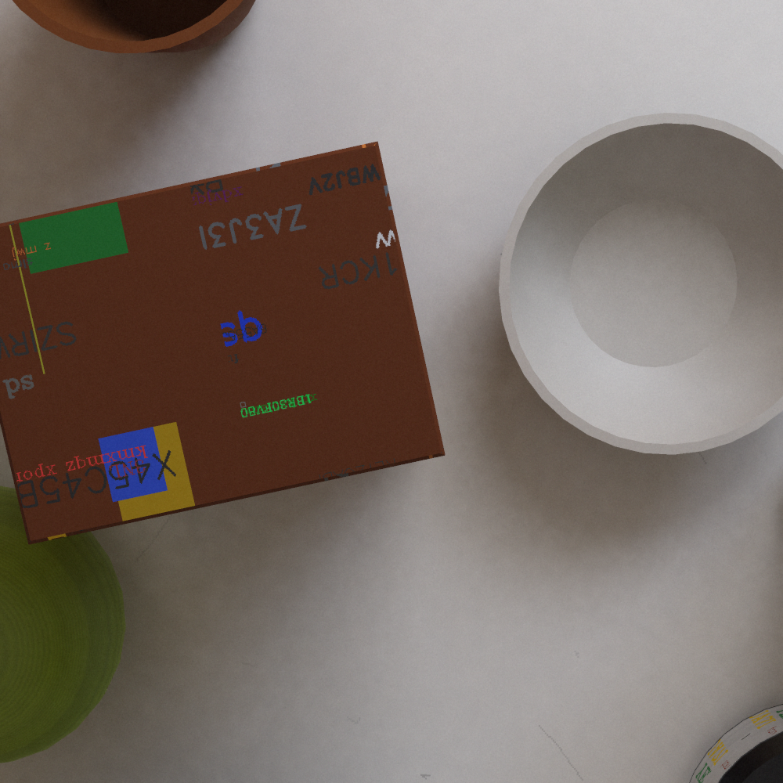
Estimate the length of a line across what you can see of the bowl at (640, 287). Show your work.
Real span ≈ 9.7 cm
Edge pixels: (640, 116), (640, 452)
Span in the image = 452 - 116 = 336 px
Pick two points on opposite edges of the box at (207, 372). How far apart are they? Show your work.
Real span ≈ 6.8 cm
Edge pixels: (168, 187), (235, 500)
Span in the image = √((235 - 168)² + (500 - 187)²) = 320 px
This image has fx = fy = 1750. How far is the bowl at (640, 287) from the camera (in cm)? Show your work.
Distance = focal length × real span / span in the image = 1750 × 9.7 / 336 = 50.5 cm
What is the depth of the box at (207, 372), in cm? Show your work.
Distance = focal length × real span / span in the image = 1750 × 6.8 / 320 = 37.2 cm
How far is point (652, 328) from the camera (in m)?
0.539
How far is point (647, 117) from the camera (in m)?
0.503
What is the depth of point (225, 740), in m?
0.553
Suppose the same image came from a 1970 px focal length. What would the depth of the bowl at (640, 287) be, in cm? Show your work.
Distance = focal length × real span / span in the image = 1970 × 9.7 / 336 = 56.9 cm
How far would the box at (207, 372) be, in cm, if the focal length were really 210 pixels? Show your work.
Distance = focal length × real span / span in the image = 210 × 6.8 / 320 = 4.5 cm
